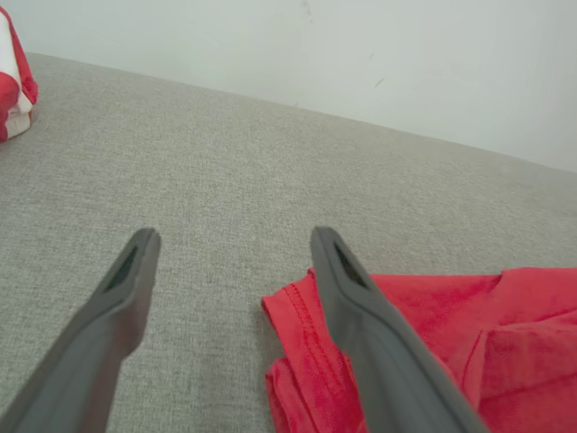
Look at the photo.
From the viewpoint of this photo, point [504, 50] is 637 millimetres away.
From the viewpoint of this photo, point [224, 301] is 180 millimetres away.
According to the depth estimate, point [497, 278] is 243 millimetres from the camera.
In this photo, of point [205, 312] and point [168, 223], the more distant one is point [168, 223].
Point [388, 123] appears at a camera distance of 688 millimetres.
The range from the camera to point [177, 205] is 215 millimetres.
